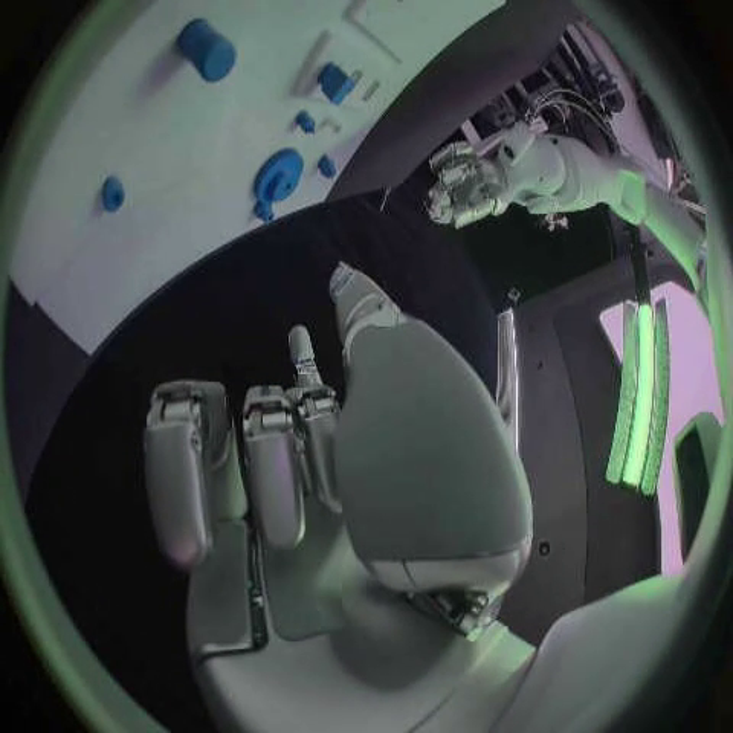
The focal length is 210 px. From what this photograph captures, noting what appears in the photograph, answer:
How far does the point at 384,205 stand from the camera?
1.124 meters

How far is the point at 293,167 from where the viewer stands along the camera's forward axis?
0.175 metres

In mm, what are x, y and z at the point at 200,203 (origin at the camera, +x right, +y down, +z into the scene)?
(-143, -115, 127)

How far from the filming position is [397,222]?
3.882 ft

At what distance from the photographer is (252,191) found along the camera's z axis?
0.175 meters

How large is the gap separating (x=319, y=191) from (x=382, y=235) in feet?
2.755

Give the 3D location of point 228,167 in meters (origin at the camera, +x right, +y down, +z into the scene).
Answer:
(-0.114, -0.136, 0.122)

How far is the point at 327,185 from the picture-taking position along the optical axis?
0.963ft

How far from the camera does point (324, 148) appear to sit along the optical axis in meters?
0.202

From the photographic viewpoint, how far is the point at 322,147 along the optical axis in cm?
19.7

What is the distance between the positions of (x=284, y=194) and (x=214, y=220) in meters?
0.082

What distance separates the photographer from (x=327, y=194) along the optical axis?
324 millimetres

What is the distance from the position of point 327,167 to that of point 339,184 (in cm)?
11.7

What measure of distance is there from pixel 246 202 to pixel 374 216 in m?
1.024

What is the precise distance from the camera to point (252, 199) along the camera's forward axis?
185 mm

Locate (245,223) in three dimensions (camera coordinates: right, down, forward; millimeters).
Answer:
(-147, -143, 211)

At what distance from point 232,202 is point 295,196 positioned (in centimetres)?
11.5
